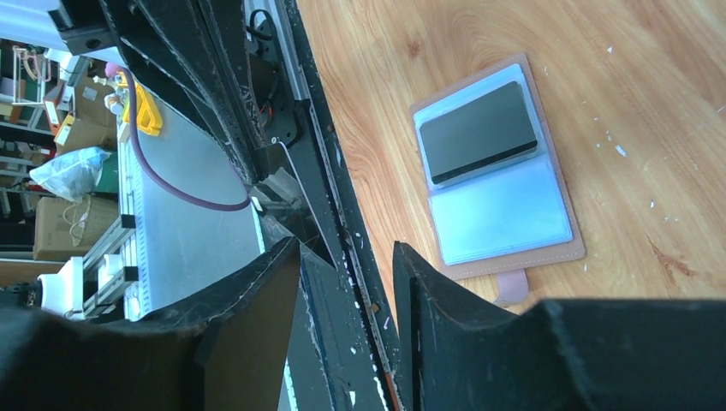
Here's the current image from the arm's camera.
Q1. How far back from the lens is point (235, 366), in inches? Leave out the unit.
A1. 3.1

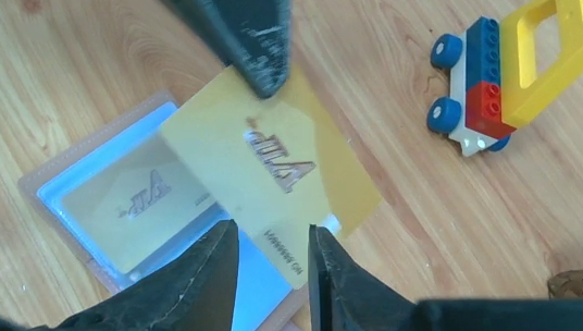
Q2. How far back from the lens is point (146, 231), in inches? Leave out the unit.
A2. 10.2

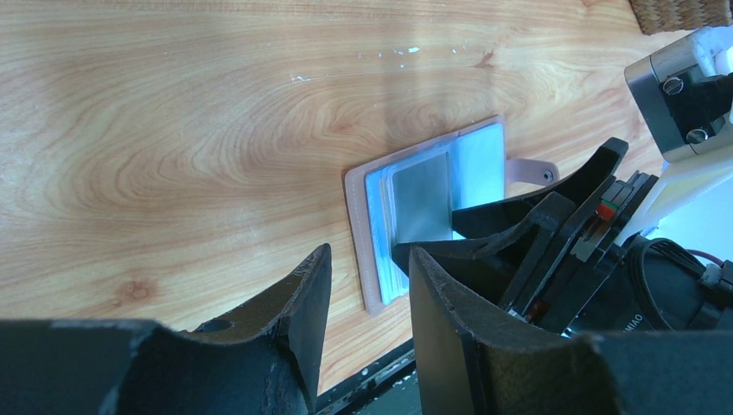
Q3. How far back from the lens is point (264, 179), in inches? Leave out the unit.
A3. 7.4

